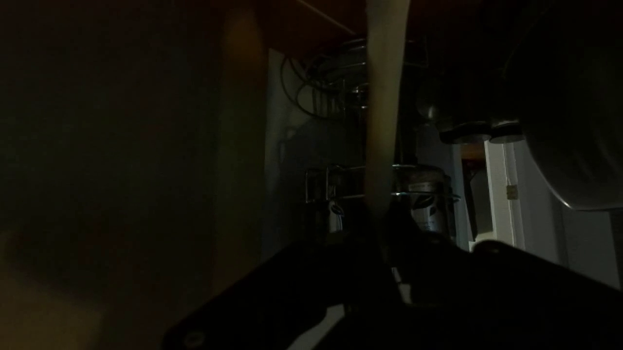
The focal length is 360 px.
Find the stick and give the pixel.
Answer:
[385, 97]

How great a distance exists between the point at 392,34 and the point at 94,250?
0.178 metres

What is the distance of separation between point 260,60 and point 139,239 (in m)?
0.163

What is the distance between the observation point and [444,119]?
44.7 cm

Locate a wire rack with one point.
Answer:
(350, 196)

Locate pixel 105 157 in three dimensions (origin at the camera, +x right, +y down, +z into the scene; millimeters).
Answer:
(-114, -11, 196)

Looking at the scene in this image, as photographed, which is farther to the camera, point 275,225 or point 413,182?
point 275,225

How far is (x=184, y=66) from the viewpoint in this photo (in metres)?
0.238

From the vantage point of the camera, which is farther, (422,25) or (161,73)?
(422,25)

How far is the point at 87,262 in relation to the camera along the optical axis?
0.183 meters

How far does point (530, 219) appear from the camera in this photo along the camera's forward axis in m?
1.134

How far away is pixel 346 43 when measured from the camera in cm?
36.9

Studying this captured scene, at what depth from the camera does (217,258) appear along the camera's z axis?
235 millimetres

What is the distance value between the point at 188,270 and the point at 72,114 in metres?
0.108

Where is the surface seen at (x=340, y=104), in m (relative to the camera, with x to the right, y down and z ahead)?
(0.036, -0.100, 0.489)

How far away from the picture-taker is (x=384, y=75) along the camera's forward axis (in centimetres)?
12.4

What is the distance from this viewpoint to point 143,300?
200 mm

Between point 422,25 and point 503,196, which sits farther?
point 503,196

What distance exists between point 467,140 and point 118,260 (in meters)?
0.404
